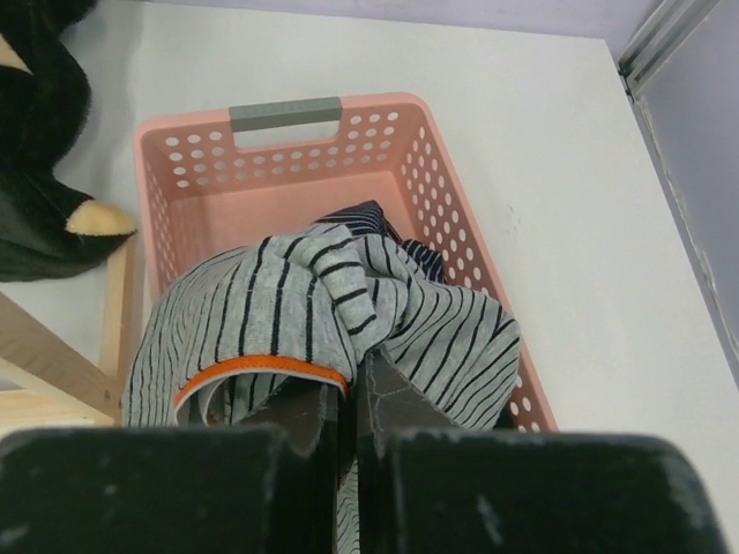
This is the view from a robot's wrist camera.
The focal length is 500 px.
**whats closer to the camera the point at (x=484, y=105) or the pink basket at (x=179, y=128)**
the pink basket at (x=179, y=128)

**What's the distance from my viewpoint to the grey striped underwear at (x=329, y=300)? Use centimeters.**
roughly 11.7 centimetres

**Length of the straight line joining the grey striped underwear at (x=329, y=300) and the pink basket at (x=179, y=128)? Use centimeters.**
roughly 26.2 centimetres

